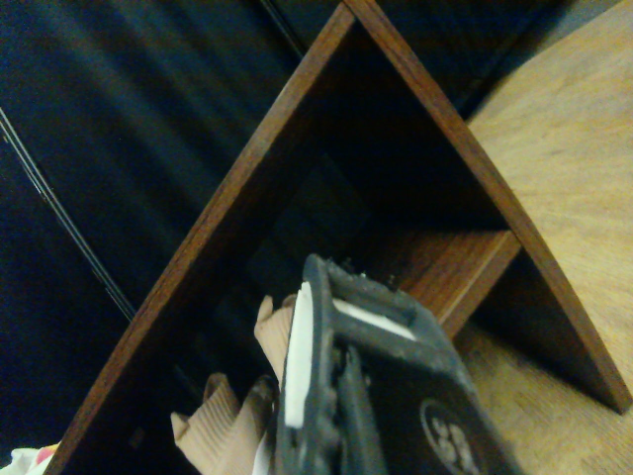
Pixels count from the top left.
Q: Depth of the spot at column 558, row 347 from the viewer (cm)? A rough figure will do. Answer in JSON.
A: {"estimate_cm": 18}
